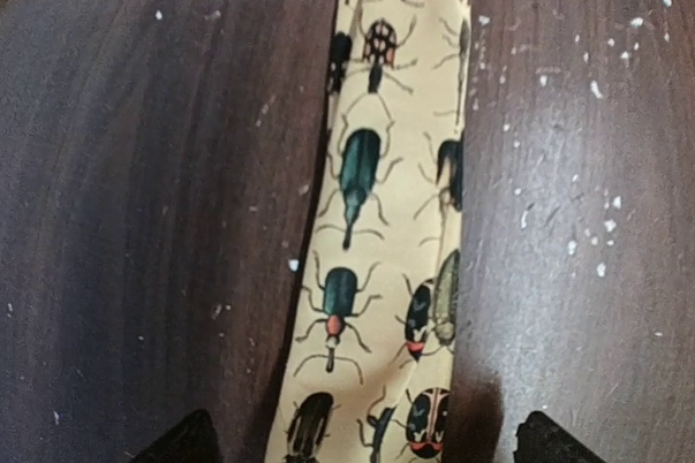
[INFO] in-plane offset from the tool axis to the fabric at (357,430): left 0.2 cm, up 0.9 cm
